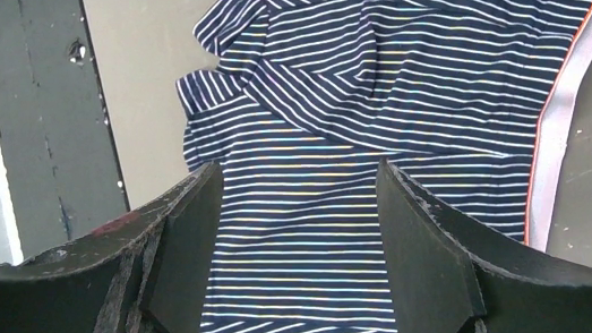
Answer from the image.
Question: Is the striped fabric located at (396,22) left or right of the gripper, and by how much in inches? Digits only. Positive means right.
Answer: 2.4

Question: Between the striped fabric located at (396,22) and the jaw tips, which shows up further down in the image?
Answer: the jaw tips

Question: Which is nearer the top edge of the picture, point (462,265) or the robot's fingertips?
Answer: the robot's fingertips

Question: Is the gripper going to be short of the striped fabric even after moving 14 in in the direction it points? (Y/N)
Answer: N

